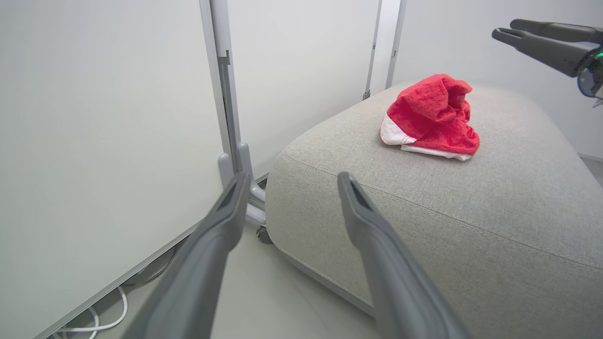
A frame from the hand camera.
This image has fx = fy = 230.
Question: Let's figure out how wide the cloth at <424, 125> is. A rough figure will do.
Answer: Roughly 13 centimeters.

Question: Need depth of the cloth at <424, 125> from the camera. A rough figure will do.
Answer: Roughly 37 centimeters.

